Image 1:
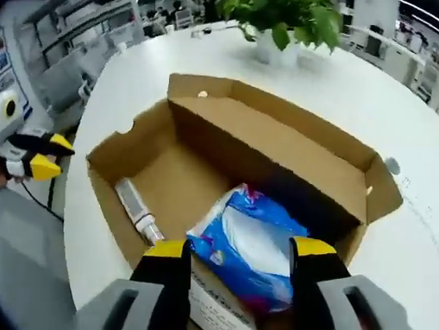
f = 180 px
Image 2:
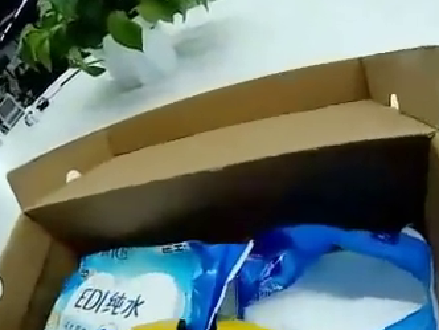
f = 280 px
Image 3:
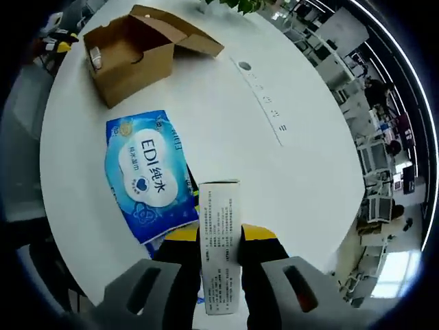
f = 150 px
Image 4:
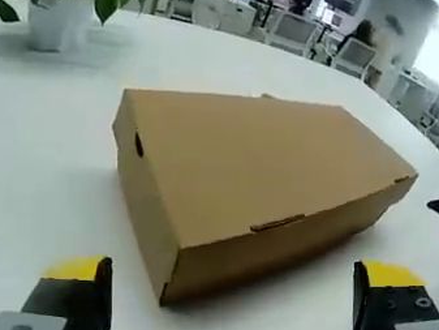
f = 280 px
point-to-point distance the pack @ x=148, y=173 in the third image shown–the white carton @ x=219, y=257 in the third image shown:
14.0 centimeters
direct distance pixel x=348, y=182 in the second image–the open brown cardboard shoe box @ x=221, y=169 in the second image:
5.9 centimeters
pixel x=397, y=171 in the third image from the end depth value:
10.5 centimeters
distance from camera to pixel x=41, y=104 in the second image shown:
95.5 centimeters
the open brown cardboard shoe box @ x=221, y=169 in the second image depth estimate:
12.8 centimeters
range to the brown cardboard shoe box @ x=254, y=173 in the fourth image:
18.4 centimeters
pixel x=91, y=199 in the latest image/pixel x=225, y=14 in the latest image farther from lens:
Pixel x=225, y=14 in the latest image
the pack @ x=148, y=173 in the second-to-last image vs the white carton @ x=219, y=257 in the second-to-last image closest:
The white carton
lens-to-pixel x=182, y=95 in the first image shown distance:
27.1 centimeters
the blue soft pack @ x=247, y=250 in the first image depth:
14.2 centimeters
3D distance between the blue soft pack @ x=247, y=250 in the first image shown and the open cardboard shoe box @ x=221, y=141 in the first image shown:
12.4 centimeters
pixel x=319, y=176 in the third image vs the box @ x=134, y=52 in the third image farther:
Pixel x=319, y=176 in the third image
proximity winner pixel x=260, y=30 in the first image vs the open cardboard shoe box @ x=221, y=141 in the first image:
The open cardboard shoe box @ x=221, y=141 in the first image
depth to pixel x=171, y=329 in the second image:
8.9 centimeters
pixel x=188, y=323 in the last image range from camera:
17.6 centimeters
